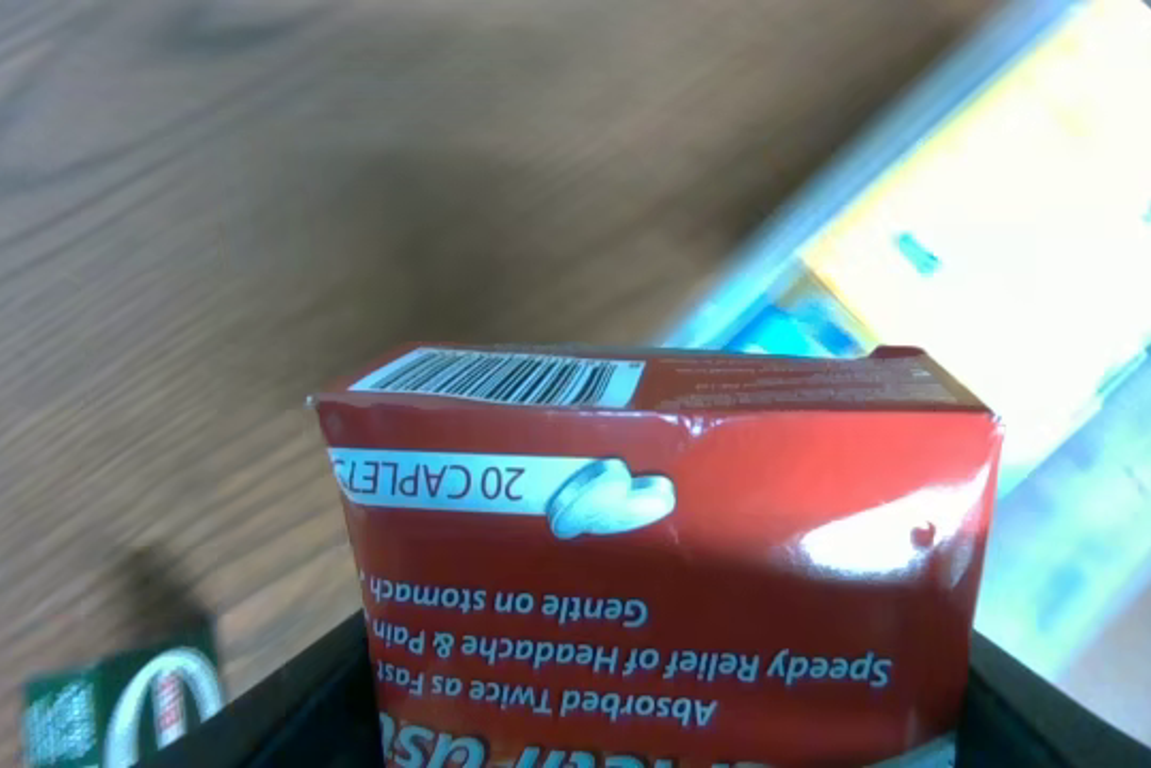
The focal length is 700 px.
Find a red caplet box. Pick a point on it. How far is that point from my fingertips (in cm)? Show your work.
Where the fingertips would meet: pixel (624, 630), depth: about 9.5 cm
Red caplet box: pixel (668, 532), depth: about 6.6 cm
Ahead = object depth - fingertip depth = 6.6 - 9.5 = -2.9 cm
Right of the fingertips: about 0.4 cm
Down from the fingertips: about -2.0 cm
Distance = sqrt(ahead^2 + right^2 + down^2) = sqrt((-2.9)^2 + 0.4^2 + (-2.0)^2) = 3.5 cm
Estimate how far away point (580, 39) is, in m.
0.317
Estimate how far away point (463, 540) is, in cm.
6.8
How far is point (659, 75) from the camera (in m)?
0.314
